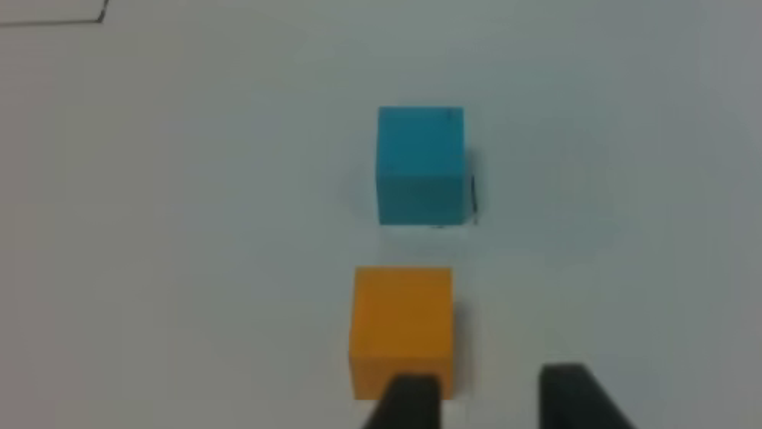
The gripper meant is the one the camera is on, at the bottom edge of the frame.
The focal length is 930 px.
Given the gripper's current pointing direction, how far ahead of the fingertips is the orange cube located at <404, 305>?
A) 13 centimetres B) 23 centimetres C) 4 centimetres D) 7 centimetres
B
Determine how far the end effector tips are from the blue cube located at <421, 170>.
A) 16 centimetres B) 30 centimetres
B
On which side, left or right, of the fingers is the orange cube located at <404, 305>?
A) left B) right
A
